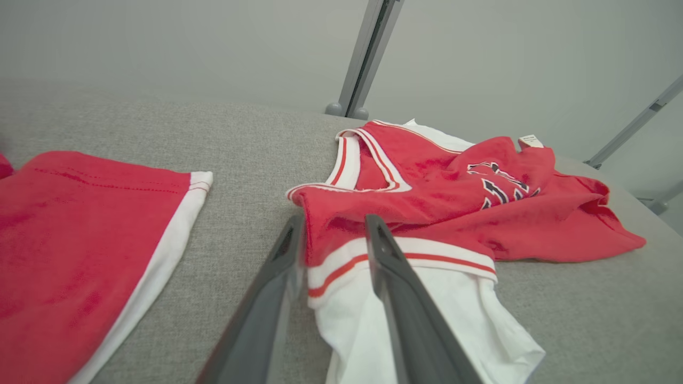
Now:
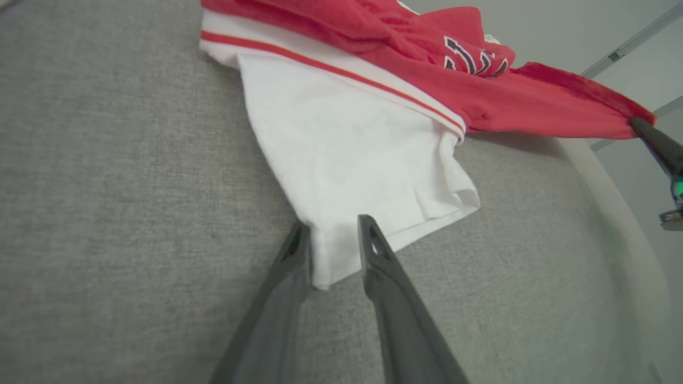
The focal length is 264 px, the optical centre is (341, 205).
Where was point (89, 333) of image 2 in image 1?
out of view
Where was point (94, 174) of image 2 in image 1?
out of view
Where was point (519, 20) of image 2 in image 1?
[553, 98]
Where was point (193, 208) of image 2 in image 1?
out of view
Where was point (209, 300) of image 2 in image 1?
out of view
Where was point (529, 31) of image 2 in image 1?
[565, 104]
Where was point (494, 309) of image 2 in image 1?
out of view
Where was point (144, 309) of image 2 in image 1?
out of view
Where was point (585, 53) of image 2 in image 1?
[632, 109]
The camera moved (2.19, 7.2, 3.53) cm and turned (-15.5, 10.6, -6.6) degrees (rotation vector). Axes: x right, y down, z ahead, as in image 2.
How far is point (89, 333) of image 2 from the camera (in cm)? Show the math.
Match in image 1: out of view, so can't triangulate
Estimated depth: about 6.5 cm
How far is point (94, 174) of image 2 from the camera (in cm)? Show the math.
Match in image 1: out of view, so can't triangulate
Estimated depth: about 7.8 cm
